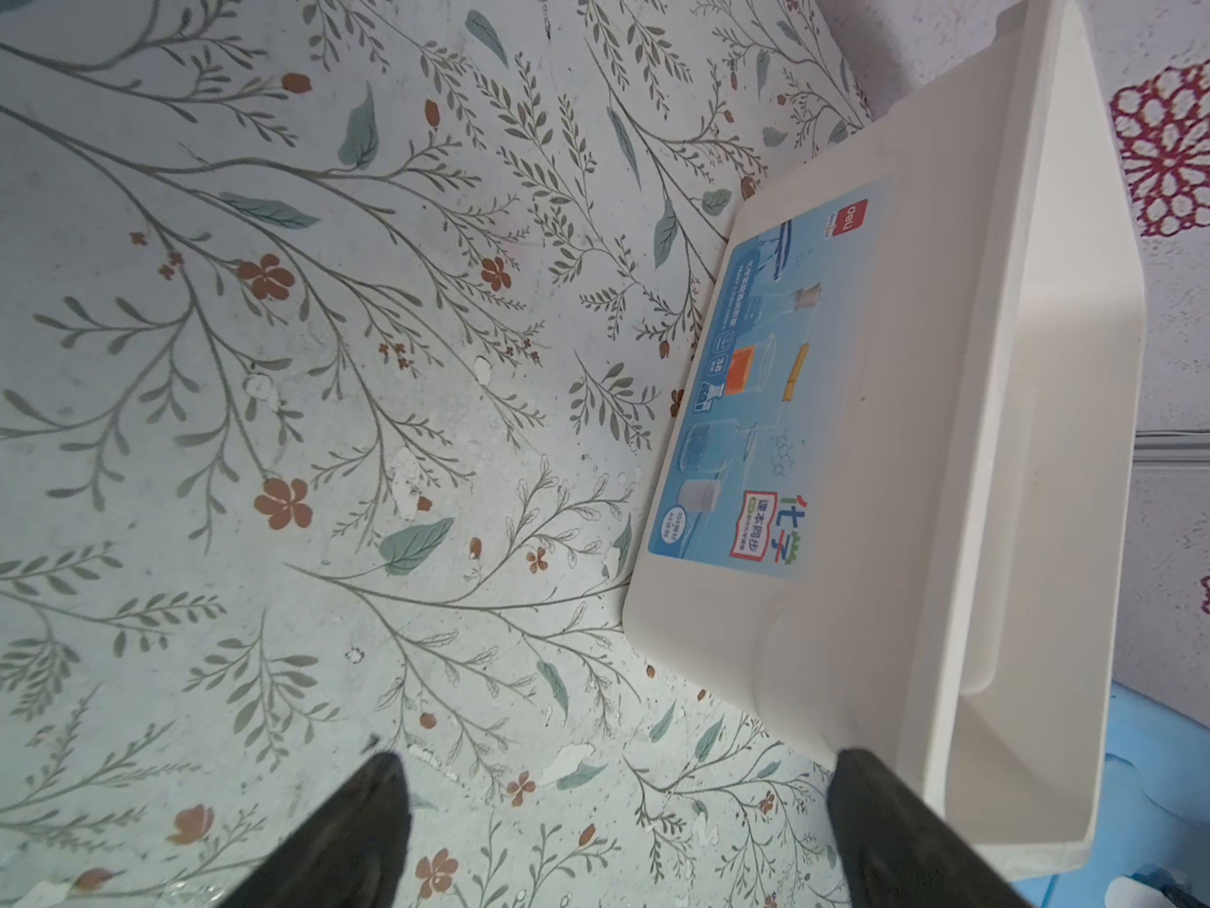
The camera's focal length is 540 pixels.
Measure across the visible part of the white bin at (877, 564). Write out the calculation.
Physical span ≈ 26.3 cm
Edges: (684, 402), (1130, 449)
Span in the image = √((1130 - 684)² + (449 - 402)²) = 448 px
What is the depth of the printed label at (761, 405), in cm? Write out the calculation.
Physical span ≈ 18.1 cm
Edges: (723, 565), (808, 211)
Span in the image = √((808 - 723)² + (565 - 211)²) = 364 px
Distance = focal length × physical span / span in the image = 540 × 18.1 / 364 = 26.9 cm
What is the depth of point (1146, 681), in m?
0.69
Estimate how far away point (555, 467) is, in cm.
27.0
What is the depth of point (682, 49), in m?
0.32
